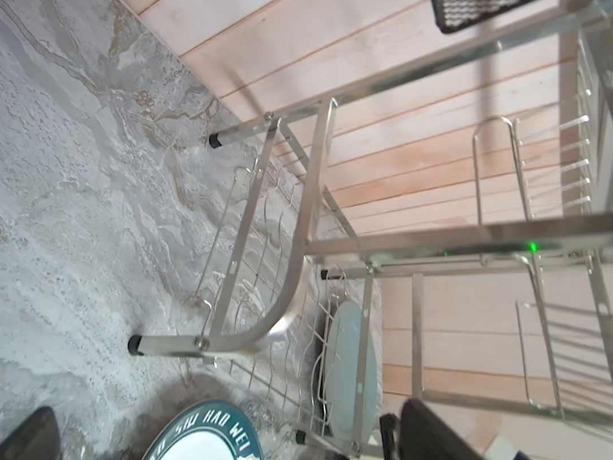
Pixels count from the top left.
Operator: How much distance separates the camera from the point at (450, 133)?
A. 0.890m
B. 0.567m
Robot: B. 0.567m
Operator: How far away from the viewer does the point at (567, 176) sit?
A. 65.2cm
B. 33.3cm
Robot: A. 65.2cm
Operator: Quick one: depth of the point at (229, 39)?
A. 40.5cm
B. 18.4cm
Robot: A. 40.5cm
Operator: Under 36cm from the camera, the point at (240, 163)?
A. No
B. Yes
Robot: A. No
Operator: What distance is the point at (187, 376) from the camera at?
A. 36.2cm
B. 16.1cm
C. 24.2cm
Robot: A. 36.2cm
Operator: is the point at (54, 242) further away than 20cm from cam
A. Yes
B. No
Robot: A. Yes
